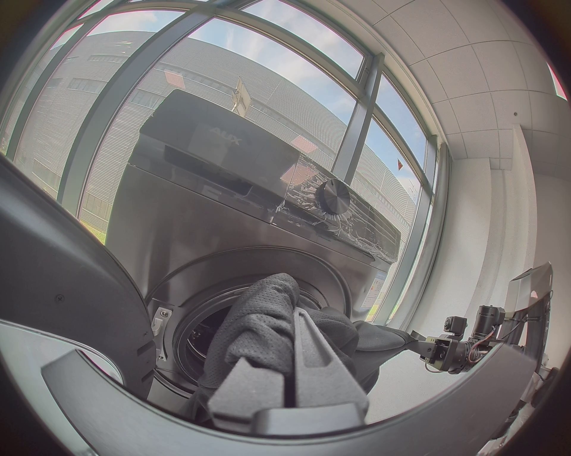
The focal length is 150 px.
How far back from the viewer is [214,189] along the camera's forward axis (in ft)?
0.597

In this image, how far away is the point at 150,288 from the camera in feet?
0.544

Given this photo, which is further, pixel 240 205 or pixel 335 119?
pixel 335 119

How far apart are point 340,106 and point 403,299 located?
7.483 ft

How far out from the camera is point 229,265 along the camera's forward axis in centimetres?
21.1

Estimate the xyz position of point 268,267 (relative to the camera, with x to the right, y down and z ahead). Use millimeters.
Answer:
(-27, 64, 237)

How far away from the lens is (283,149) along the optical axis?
0.212 metres

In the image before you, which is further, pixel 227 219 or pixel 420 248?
pixel 420 248

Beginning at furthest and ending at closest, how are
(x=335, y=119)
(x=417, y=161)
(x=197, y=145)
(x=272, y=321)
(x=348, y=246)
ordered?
(x=417, y=161)
(x=335, y=119)
(x=348, y=246)
(x=197, y=145)
(x=272, y=321)

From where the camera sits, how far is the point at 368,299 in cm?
35.7

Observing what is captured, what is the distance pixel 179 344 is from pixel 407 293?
2317 millimetres

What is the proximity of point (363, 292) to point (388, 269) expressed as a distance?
0.110 metres

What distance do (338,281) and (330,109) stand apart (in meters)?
1.297

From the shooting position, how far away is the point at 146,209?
0.152m

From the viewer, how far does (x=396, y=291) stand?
158.8cm

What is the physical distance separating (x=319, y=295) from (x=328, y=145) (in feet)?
3.578

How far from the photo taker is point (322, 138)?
1029 mm

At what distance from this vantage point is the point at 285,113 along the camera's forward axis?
901mm

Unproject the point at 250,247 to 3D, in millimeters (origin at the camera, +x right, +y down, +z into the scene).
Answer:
(-50, 28, 214)

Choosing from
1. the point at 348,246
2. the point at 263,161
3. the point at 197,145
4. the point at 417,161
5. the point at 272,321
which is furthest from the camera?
the point at 417,161

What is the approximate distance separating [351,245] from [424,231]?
214.8cm

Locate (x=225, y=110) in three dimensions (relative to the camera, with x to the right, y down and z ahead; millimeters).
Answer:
(-83, -161, 172)

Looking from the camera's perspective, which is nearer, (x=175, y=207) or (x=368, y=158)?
(x=175, y=207)
